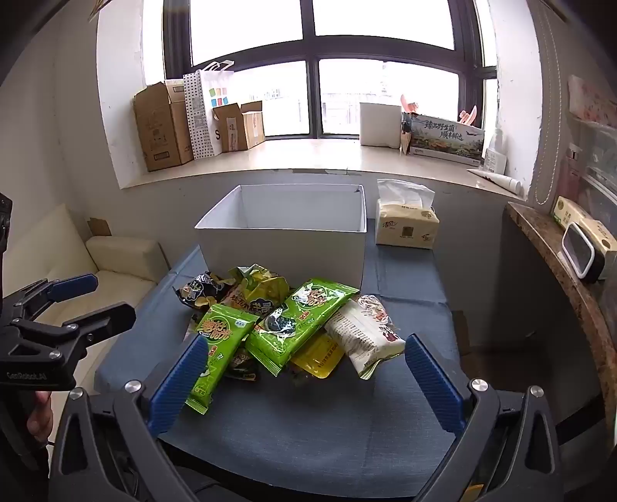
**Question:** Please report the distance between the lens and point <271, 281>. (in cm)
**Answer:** Around 31.2 cm.

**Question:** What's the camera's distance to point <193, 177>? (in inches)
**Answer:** Somewhere near 25.6 in.

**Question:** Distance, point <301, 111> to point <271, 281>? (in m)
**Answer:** Roughly 0.995 m.

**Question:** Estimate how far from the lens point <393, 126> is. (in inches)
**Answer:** 28.9 in from the camera.

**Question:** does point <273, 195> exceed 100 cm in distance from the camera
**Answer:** No.

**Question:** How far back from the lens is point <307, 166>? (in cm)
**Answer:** Roughly 59.1 cm.

